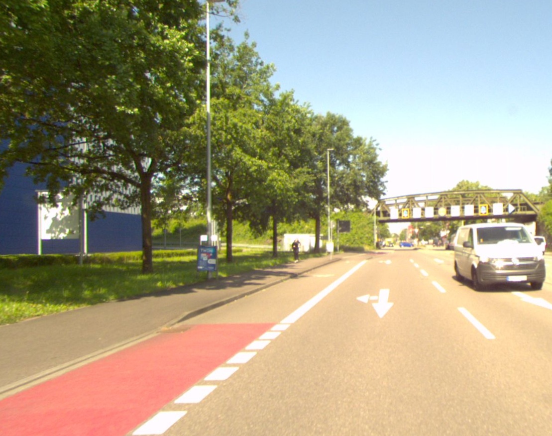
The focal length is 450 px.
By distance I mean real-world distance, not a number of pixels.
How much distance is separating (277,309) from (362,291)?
362 cm

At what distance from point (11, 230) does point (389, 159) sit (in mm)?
35101

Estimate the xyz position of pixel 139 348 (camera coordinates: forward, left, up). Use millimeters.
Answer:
(8123, 2086, -2150)

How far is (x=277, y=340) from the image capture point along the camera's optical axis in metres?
7.74

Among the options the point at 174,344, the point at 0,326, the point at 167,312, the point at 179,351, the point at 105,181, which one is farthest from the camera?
the point at 105,181

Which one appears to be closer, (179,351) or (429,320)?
(179,351)

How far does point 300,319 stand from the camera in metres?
9.73

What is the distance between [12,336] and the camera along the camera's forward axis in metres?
8.94

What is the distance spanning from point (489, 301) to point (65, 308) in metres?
9.77

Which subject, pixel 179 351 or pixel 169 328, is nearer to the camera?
pixel 179 351

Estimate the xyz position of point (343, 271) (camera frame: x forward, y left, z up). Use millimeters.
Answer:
(22967, -3588, -2733)

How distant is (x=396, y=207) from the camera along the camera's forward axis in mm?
71149

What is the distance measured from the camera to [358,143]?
49.1m

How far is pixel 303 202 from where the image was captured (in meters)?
38.5

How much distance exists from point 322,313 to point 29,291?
395 inches

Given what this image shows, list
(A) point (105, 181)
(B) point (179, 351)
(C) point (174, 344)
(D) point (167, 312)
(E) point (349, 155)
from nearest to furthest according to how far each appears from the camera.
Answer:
(B) point (179, 351), (C) point (174, 344), (D) point (167, 312), (A) point (105, 181), (E) point (349, 155)

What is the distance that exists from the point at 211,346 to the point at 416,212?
64.4 metres

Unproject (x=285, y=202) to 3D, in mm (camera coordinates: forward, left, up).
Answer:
(30518, -1001, 1002)

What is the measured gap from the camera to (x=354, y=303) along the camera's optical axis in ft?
37.6

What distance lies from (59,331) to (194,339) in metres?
2.52

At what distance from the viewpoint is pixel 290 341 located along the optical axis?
24.9 feet

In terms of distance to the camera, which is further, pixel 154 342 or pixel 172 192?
pixel 172 192

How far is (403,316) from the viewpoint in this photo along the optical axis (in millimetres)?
9057
